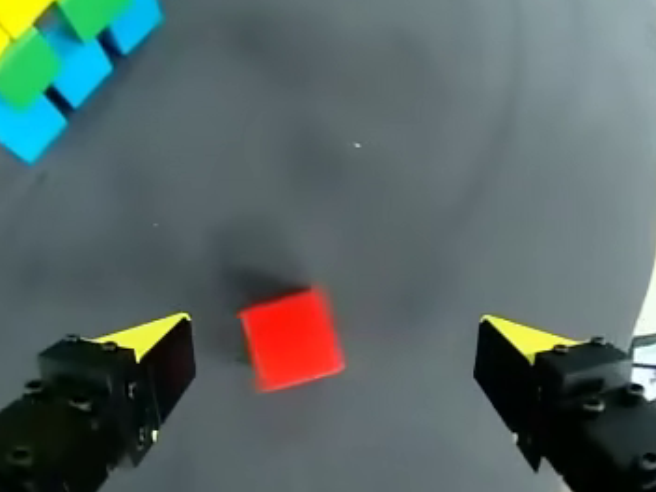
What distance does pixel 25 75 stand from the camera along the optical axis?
11.3 centimetres

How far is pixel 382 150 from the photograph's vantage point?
7.14 inches

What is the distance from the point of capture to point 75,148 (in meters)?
0.158

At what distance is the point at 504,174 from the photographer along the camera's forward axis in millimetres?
191

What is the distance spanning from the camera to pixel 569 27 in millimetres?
219

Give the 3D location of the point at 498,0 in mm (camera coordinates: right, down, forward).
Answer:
(118, -162, 210)

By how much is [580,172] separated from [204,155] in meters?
0.213

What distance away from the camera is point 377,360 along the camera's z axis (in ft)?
0.554

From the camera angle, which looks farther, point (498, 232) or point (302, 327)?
point (498, 232)

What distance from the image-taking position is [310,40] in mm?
184

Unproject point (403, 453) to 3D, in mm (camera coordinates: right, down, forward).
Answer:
(34, 99, 165)

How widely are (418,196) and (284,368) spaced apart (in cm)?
10.0

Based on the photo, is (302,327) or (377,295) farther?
(377,295)

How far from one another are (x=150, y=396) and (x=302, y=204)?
0.359 ft

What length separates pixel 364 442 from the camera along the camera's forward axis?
16.3cm

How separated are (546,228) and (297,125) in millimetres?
144

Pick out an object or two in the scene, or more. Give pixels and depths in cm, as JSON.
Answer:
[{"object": "loose red cube", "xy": [291, 341], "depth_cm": 13.4}]

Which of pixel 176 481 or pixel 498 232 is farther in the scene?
pixel 498 232
